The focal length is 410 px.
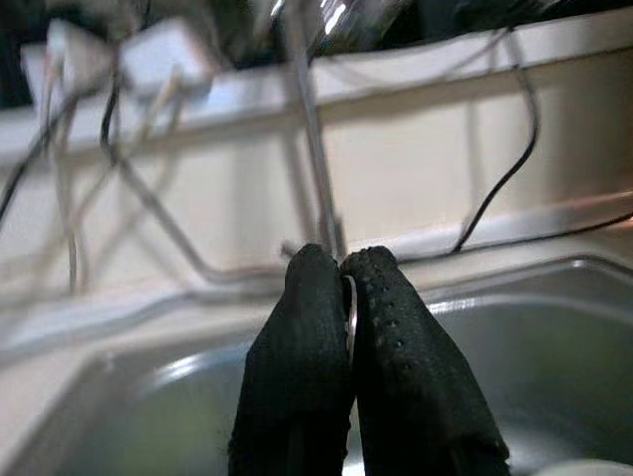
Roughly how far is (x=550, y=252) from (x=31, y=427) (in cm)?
52.3

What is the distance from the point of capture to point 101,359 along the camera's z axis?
0.39m

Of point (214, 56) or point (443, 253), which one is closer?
point (214, 56)

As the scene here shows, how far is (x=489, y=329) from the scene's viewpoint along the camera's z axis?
39.3 cm

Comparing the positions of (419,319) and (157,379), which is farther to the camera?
(157,379)

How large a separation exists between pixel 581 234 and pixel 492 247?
4.11 inches

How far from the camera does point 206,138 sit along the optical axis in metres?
0.42

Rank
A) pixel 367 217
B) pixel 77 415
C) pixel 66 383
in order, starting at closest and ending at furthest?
1. pixel 77 415
2. pixel 66 383
3. pixel 367 217

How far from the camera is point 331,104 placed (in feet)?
1.39

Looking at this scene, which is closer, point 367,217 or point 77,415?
point 77,415

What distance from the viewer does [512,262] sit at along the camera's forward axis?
44.0cm

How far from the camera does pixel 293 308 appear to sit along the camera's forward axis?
69 millimetres

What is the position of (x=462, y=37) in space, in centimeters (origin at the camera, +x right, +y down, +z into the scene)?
(14.8, -20.2, 39.8)

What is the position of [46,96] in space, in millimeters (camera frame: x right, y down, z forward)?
(-248, -129, 364)

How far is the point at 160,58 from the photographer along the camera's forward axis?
35.3 centimetres

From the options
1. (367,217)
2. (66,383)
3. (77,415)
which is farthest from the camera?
(367,217)

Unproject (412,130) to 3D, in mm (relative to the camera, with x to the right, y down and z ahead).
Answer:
(107, -120, 443)

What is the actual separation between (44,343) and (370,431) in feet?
1.61

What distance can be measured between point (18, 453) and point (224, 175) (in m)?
0.29

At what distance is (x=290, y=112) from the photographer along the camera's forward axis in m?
0.42

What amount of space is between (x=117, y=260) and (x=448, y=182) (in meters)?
0.39

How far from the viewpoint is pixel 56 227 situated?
42.7 cm

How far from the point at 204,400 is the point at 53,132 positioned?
0.28 metres
